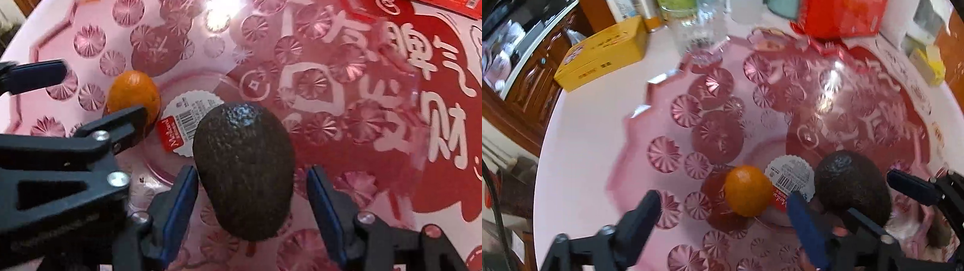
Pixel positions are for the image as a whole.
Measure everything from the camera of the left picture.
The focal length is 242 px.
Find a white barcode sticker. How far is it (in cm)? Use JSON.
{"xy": [188, 112], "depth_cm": 18.2}
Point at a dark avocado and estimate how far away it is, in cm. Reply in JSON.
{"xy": [245, 172], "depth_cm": 9.2}
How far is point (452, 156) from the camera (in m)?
0.171
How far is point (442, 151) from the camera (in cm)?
17.3
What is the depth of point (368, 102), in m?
0.172
